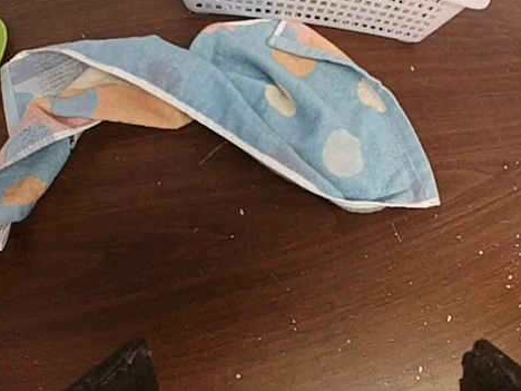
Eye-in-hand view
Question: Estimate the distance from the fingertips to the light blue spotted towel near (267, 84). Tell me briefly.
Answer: About 10.6 inches from the light blue spotted towel.

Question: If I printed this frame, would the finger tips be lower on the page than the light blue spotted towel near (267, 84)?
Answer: Yes.

